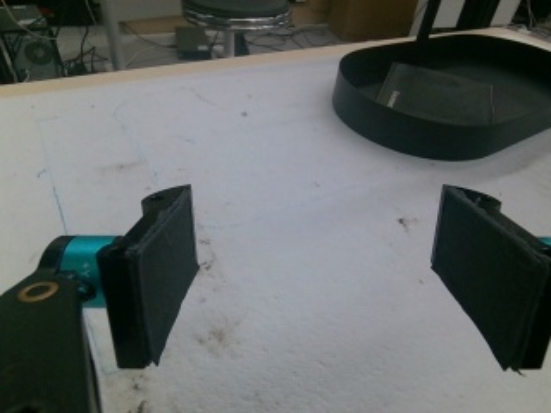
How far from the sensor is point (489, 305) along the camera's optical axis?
0.083m

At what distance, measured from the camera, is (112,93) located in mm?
317

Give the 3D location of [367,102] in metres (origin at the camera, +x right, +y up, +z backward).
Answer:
(0.069, 0.078, -0.279)

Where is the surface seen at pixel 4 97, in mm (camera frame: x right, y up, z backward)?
(-216, 87, -300)

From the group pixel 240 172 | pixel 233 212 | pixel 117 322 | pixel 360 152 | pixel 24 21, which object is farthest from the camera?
pixel 24 21

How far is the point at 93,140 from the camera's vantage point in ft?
0.861

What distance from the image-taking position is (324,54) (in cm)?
43.6

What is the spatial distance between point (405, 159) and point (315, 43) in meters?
2.371

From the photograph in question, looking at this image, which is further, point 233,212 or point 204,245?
point 233,212

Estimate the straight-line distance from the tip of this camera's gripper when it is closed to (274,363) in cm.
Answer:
6.9

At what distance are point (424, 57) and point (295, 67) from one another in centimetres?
14.5

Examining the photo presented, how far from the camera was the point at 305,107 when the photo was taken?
32.6cm

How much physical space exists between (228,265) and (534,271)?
0.459ft

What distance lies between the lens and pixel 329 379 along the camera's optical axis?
14.8cm

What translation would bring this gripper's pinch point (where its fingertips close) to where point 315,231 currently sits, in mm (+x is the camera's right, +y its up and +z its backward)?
(11, -7, -98)

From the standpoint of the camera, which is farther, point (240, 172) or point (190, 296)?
point (240, 172)

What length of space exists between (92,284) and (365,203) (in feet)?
0.601

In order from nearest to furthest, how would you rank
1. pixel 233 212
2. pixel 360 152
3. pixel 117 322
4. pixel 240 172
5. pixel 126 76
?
pixel 117 322
pixel 233 212
pixel 240 172
pixel 360 152
pixel 126 76

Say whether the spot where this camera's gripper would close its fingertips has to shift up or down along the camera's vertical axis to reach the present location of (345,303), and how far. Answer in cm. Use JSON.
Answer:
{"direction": "down", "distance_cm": 3.8}

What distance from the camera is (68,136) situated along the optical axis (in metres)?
0.264

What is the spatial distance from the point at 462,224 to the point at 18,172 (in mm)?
247

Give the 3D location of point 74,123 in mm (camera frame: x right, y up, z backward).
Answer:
(-148, 62, -278)

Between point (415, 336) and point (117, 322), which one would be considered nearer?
point (117, 322)

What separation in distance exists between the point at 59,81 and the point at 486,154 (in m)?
0.362

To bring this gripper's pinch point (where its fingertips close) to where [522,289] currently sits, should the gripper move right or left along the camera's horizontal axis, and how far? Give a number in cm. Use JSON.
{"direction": "right", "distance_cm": 3.7}

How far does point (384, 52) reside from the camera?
0.371m

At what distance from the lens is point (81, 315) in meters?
0.062
